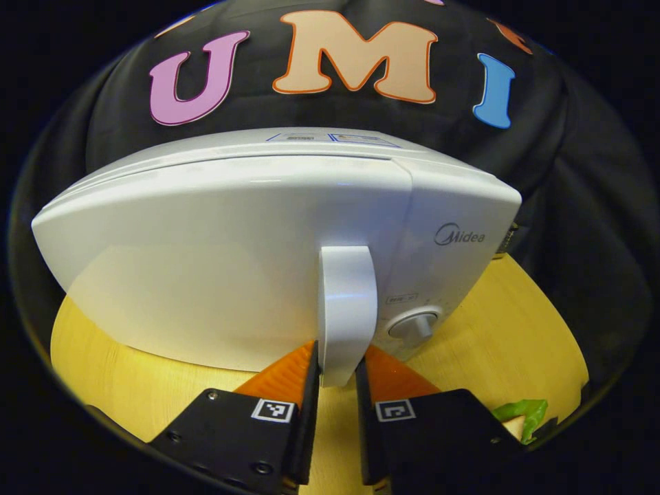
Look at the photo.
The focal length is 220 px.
Give me the range from the camera to point <177, 299>. 111 mm
How far away does point <337, 379> sit from the point where this was shot? 123 mm
Is point <183, 293> more remote from the camera than point <436, 220>? Write 1 for yes and 0 for no. 1
how far away is point <349, 353> from the camera in this shot 90 mm
As seen in the photo, which lies farther from the camera: point <394, 392> or point <148, 277>? point <148, 277>
